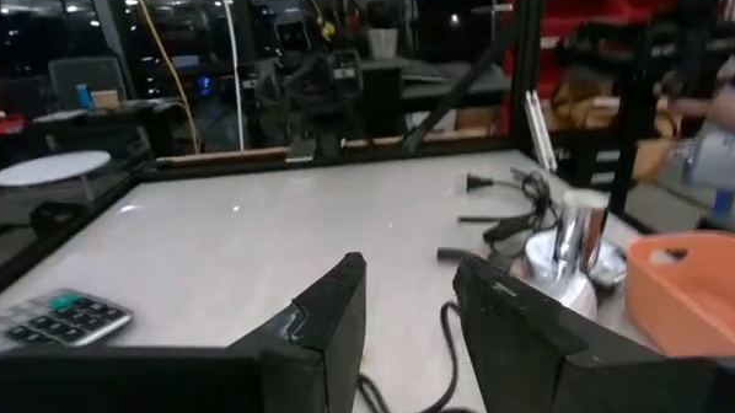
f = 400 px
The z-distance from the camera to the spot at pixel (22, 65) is 250.0cm.
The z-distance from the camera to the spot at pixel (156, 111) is 202.4cm.
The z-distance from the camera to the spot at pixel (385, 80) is 102.2cm.
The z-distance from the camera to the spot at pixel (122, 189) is 70.9cm.
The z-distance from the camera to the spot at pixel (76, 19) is 253.2cm.
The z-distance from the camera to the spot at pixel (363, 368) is 29.2cm.
